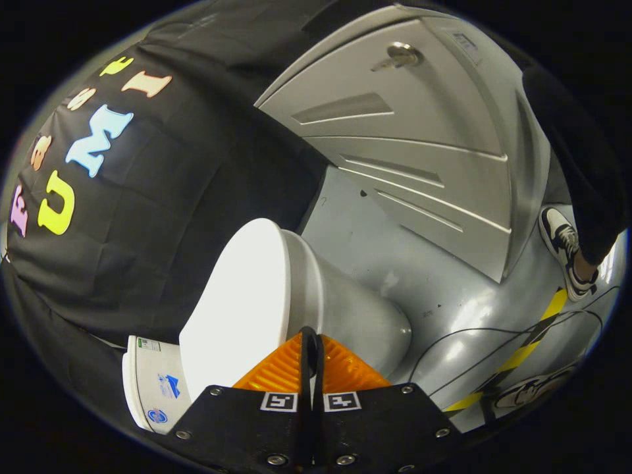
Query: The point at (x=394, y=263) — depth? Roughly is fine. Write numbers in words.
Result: Fifty-three centimetres.
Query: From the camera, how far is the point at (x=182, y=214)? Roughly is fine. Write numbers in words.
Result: Eighty-two centimetres.
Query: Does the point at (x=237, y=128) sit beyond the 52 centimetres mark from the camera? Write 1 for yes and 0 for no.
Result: 1
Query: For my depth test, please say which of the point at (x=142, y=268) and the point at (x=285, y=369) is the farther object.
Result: The point at (x=142, y=268).
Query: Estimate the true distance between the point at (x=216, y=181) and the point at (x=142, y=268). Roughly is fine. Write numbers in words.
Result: Fifty-eight centimetres.
